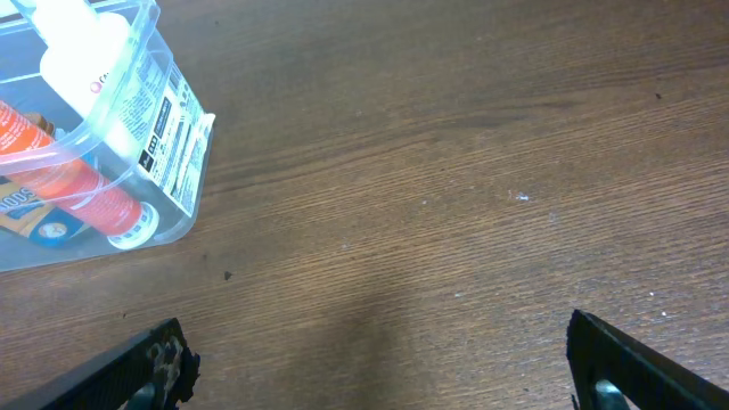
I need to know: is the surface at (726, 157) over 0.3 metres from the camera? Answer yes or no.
no

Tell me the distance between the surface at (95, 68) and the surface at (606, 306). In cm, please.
29.7 centimetres

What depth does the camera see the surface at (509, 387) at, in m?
0.168 metres

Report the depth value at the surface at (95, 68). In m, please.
0.203 metres

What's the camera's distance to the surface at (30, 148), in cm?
17.1 centimetres

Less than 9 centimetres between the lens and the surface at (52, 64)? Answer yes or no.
no

